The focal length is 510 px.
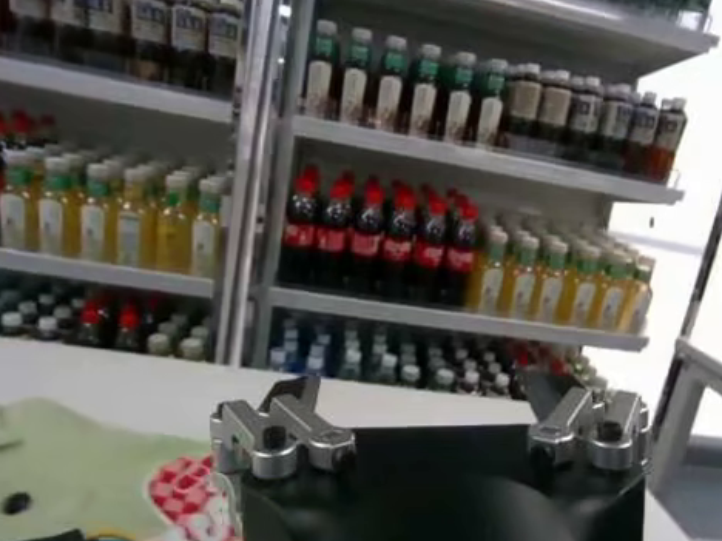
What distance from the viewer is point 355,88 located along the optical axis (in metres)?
1.062

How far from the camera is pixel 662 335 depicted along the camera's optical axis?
1736mm

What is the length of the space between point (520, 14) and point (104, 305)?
1.120 metres

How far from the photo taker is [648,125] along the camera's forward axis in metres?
1.083

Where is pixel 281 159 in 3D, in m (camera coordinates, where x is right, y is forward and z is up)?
(-0.155, 1.042, 0.221)

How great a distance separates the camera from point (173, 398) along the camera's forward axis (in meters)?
0.508

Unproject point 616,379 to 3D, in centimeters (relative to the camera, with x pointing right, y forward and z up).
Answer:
(91.9, 175.1, -39.5)

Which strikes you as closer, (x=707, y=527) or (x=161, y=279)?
(x=161, y=279)

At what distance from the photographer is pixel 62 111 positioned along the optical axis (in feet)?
4.385

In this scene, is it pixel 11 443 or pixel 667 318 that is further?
pixel 667 318

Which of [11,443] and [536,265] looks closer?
[11,443]

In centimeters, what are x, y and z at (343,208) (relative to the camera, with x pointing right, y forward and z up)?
(-3.5, 110.1, 13.1)

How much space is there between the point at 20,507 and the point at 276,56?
78.3 cm

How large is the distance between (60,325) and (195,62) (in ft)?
2.056

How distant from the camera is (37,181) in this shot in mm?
1098

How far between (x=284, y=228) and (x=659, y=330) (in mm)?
1415

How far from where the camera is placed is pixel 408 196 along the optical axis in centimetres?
112.1

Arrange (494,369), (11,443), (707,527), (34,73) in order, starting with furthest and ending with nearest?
(707,527) → (494,369) → (34,73) → (11,443)

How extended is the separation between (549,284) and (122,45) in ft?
3.344

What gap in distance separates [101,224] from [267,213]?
0.335 meters

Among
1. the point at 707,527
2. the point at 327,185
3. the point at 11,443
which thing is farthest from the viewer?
the point at 707,527

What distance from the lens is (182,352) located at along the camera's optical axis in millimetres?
1147

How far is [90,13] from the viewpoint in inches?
40.58
